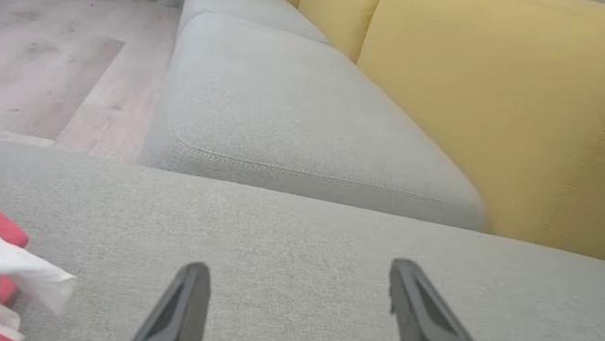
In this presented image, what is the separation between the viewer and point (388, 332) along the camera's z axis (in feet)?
1.031

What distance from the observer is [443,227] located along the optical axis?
0.525 m

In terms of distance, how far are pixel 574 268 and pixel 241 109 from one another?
51.3 cm

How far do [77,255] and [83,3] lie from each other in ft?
9.773

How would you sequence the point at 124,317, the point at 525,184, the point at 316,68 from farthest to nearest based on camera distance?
1. the point at 316,68
2. the point at 525,184
3. the point at 124,317

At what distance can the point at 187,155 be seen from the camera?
63.3 cm

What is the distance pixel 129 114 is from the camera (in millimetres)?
1549

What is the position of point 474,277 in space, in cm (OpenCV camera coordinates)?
(16.3, 10.1, 42.2)

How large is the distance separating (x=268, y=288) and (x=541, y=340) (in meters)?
0.229

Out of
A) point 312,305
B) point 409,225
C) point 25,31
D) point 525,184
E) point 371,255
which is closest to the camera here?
point 312,305

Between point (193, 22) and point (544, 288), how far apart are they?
4.142ft

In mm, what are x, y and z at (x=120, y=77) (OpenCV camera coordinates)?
(-713, -363, 1849)

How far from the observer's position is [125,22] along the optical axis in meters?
2.725

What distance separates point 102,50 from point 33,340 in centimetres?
209.3

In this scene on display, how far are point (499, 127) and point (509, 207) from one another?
0.536ft

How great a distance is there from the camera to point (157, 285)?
297 mm

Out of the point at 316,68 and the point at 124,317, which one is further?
the point at 316,68

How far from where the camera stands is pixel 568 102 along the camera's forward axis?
738mm

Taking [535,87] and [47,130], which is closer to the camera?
[535,87]

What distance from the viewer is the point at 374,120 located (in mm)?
893

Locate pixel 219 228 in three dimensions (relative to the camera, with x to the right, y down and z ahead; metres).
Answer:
(-0.070, 0.049, 0.384)

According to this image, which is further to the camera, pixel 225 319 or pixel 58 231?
pixel 58 231

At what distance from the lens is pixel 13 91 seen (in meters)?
1.443
